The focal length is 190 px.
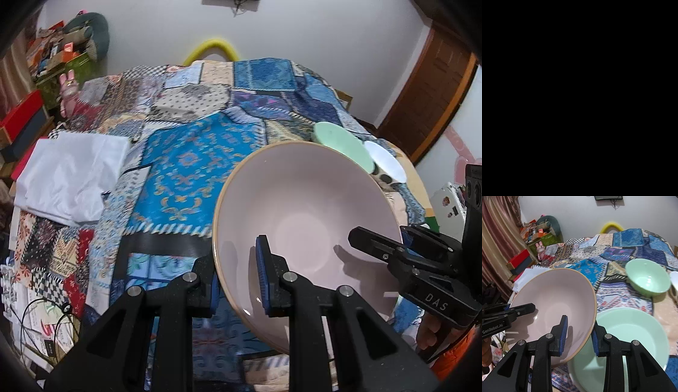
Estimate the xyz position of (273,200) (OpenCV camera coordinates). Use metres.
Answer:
(0.027, 0.004, 0.151)

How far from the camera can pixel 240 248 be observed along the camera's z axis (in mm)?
118

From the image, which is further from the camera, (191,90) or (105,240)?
(191,90)

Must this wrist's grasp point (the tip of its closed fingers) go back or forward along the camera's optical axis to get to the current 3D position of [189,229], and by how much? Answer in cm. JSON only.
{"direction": "forward", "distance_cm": 8.5}

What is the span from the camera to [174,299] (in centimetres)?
6.2

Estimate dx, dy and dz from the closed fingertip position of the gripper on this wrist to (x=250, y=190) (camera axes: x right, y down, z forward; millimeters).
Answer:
(7, -38, 1)

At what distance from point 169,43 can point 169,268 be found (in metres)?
1.563

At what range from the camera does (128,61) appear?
3.297ft

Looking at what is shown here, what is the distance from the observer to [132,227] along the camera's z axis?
0.214m

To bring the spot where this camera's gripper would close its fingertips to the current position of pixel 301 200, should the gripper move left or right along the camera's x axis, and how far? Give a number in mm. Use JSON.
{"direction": "right", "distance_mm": 54}

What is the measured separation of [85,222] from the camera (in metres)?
0.334

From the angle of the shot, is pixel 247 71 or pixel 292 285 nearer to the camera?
pixel 292 285

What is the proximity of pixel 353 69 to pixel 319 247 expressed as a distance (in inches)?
80.37

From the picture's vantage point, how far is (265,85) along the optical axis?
0.637 metres

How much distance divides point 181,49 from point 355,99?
72.89 inches

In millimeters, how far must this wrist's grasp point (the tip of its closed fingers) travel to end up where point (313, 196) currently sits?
81

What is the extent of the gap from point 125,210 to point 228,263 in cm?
24.6

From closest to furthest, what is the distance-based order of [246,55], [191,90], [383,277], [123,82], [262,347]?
[383,277] → [262,347] → [191,90] → [123,82] → [246,55]

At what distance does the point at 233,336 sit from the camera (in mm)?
153

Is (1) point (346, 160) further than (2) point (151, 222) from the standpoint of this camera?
No

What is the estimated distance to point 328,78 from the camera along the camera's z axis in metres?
1.413

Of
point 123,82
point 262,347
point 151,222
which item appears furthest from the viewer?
point 123,82

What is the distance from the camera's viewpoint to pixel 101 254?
21.3cm

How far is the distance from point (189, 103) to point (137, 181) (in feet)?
0.982

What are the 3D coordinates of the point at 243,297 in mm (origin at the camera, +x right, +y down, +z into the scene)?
(1, 59, 95)

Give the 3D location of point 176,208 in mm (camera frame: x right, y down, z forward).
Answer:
(-83, 16, 228)

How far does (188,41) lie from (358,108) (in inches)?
76.57
